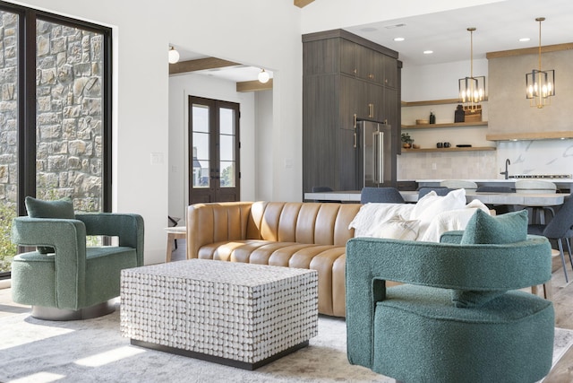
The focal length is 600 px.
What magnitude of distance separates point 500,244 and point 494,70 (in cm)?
812

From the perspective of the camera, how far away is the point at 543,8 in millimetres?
7285

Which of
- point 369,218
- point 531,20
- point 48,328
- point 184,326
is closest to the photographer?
point 184,326

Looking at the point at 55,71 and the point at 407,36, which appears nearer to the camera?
the point at 55,71

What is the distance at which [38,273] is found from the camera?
12.1 ft

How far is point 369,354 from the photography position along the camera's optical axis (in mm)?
2402

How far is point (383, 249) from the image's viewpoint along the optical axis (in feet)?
7.68

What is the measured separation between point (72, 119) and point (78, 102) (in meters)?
0.18

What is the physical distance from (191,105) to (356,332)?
832cm

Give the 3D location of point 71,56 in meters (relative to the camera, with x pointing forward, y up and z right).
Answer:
(5.52, 1.24, -1.98)

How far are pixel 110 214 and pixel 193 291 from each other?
5.04 feet

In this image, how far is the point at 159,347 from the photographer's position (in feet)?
10.1

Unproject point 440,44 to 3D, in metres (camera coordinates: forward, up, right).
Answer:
(9.08, 2.23, 2.33)

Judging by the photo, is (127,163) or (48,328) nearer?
(48,328)

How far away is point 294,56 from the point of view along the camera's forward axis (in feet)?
27.3

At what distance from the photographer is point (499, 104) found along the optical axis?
9.57 meters

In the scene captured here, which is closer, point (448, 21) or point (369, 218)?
point (369, 218)

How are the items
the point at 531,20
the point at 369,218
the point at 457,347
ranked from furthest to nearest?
1. the point at 531,20
2. the point at 369,218
3. the point at 457,347

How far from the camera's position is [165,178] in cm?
618

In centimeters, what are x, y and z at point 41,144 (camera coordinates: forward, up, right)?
(522, 41, -214)

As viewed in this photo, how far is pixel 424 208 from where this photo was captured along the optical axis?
393 cm

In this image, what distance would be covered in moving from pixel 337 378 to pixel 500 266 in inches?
36.8

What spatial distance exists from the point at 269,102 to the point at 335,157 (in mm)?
3781
